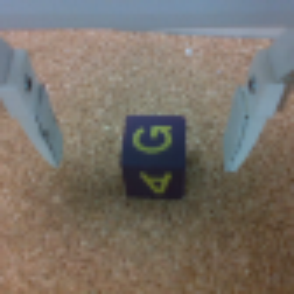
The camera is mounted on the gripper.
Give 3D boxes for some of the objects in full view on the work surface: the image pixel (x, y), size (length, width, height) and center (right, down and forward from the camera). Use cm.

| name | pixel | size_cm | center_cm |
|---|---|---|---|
| dark purple letter cube | [152, 162] | [3.4, 3.3, 3.6] | [0.5, 0.7, 21.1] |

